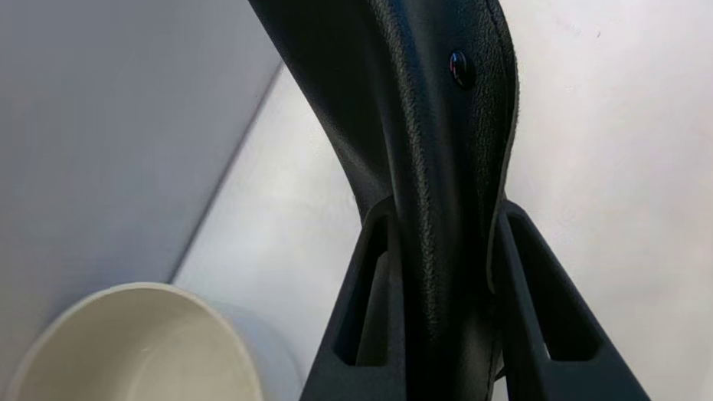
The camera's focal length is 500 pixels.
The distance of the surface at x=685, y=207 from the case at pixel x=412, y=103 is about 17.4 cm.
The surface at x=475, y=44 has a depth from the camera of 10.0 cm.
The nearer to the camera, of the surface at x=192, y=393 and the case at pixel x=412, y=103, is the case at pixel x=412, y=103.
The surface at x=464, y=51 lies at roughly 9.8 cm from the camera.
